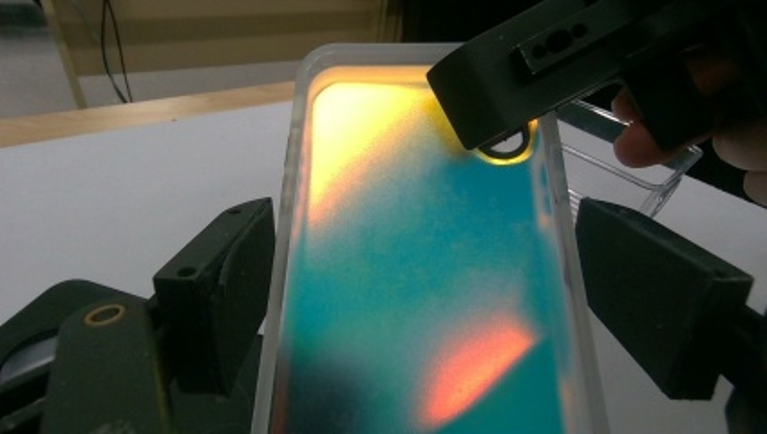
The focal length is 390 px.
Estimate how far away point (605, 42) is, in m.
0.09
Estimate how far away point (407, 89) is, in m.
0.10
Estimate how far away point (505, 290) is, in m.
0.08
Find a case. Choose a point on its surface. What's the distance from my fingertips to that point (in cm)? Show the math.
Where the fingertips would meet: at (418, 224), depth ≈ 11.2 cm
Case: at (426, 272), depth ≈ 8.5 cm
Ahead = object depth − fingertip depth = 8.5 − 11.2 = -2.7 cm
Right of the fingertips ≈ -0.1 cm
Down from the fingertips ≈ 1.0 cm
Straight-line distance = √(ahead² + right² + down²) = √((-2.7)² + (-0.1)² + 1.0²) = 2.9 cm
